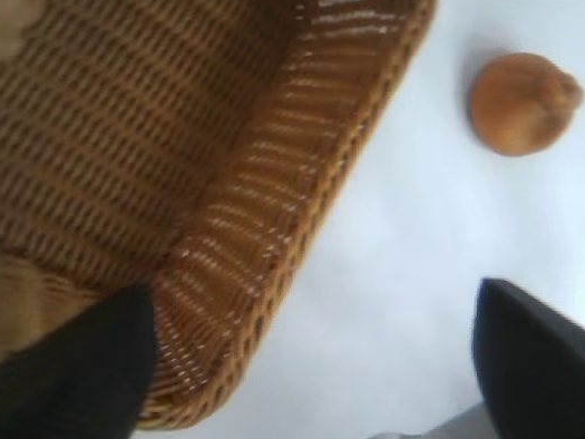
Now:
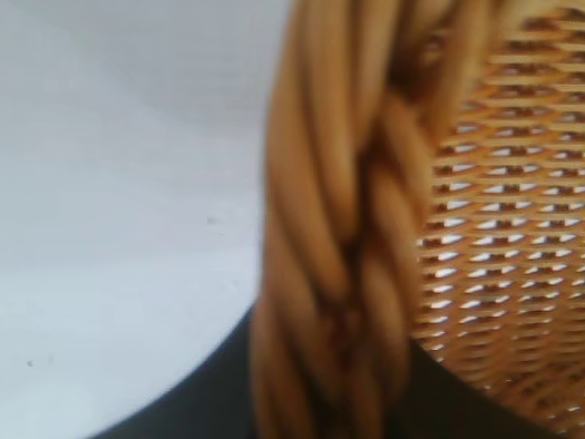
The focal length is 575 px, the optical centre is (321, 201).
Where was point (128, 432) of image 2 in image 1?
on the gripper
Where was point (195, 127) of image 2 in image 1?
out of view
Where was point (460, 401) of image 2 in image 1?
on the gripper
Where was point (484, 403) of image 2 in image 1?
on the gripper
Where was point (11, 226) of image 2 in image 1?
out of view
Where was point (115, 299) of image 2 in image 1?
out of view
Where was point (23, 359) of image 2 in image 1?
out of view
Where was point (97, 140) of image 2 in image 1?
out of view
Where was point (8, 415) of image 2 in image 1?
out of view
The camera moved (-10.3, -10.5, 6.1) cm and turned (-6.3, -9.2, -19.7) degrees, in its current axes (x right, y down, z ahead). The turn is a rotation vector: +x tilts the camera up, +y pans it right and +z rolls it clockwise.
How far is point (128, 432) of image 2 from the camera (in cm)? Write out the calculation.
In image 1: it moves with the camera, so can't triangulate
Depth by eye ≈ 6.4 cm
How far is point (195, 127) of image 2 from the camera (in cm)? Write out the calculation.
In image 1: out of view, so can't triangulate
Depth by eye ≈ 22.2 cm
